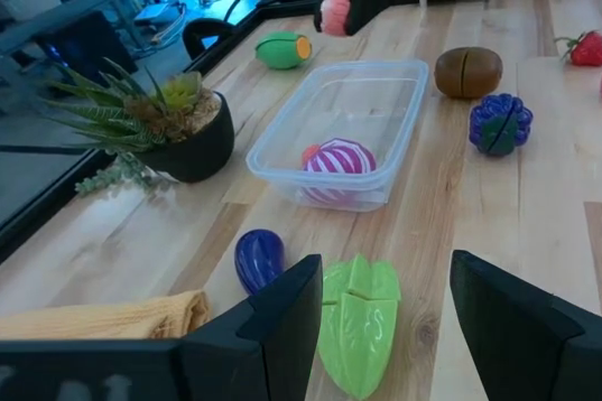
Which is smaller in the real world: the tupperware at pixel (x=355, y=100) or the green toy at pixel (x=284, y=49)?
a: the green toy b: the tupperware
a: the green toy
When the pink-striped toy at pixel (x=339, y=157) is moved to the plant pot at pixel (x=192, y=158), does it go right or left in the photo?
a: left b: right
a: left
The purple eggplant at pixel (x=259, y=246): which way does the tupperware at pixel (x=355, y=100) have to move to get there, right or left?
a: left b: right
a: left
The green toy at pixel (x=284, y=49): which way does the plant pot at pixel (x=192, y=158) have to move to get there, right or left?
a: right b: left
a: right
